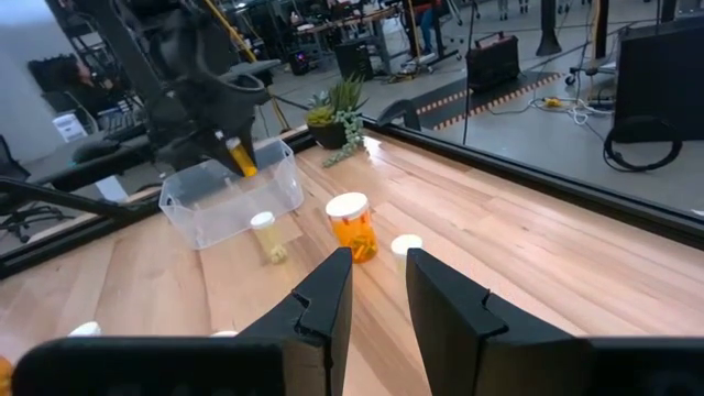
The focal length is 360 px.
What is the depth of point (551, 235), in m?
0.357
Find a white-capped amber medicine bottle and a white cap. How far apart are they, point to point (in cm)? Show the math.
White-capped amber medicine bottle: pixel (262, 223), depth ≈ 44.2 cm
White cap: pixel (348, 205), depth ≈ 37.9 cm
Difference in the image plane ≈ 10.9 cm
Depth difference = 44.2 - 37.9 = 6.3 cm
Straight-line distance = √(difference in the image plane² + depth difference²) = √(10.9² + 6.3²) = 12.6 cm
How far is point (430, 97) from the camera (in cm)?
356.2
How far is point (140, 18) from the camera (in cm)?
41.8
